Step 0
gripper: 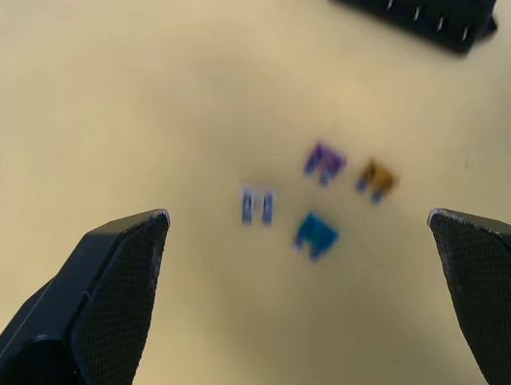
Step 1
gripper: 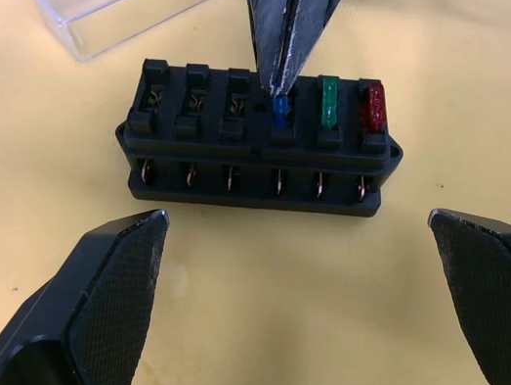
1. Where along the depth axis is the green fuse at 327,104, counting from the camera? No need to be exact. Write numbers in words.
One hundred twenty-five millimetres
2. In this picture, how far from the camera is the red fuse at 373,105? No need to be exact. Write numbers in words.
One hundred twenty-six millimetres
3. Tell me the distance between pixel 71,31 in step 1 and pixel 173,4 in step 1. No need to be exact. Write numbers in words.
Fifty-two millimetres
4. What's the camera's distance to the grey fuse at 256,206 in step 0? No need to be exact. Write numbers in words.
One hundred ninety-seven millimetres
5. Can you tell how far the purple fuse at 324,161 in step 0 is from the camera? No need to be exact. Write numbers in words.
Two hundred three millimetres
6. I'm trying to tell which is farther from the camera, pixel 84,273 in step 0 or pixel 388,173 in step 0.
Pixel 388,173 in step 0
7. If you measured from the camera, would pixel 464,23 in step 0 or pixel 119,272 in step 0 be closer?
Pixel 119,272 in step 0
